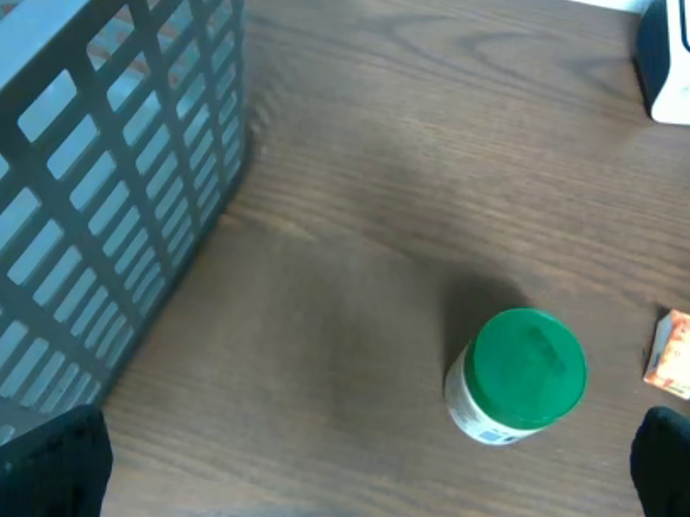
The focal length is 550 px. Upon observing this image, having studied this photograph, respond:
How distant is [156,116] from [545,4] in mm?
478

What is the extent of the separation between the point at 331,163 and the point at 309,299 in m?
0.12

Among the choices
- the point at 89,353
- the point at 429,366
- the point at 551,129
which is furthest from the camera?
the point at 551,129

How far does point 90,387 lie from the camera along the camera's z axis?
322mm

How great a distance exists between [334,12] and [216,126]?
284mm

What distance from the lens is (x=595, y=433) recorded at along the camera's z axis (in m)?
0.37

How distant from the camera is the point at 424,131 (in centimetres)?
48.4

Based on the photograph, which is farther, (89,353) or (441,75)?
(441,75)

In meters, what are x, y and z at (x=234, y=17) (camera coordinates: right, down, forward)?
(-0.058, -0.127, 0.288)

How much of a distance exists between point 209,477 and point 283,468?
4.7 centimetres

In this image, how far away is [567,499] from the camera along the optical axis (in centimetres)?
35.6

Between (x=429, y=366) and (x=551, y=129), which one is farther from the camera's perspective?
(x=551, y=129)

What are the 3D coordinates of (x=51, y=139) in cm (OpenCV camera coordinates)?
(-10.1, -4.1, 19.2)

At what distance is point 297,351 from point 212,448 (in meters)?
0.08

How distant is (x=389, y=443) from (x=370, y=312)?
9.2 centimetres

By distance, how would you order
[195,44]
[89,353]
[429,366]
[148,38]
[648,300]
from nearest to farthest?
1. [148,38]
2. [195,44]
3. [89,353]
4. [429,366]
5. [648,300]

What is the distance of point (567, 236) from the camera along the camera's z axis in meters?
0.44

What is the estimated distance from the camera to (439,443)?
14.56 inches

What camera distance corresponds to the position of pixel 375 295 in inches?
16.30

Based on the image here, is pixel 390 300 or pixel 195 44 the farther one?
pixel 390 300

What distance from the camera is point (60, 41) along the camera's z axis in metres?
0.17

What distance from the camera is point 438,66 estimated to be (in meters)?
0.52

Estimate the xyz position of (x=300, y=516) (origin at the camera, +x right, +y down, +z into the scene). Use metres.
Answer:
(-0.027, 0.161, 0.349)
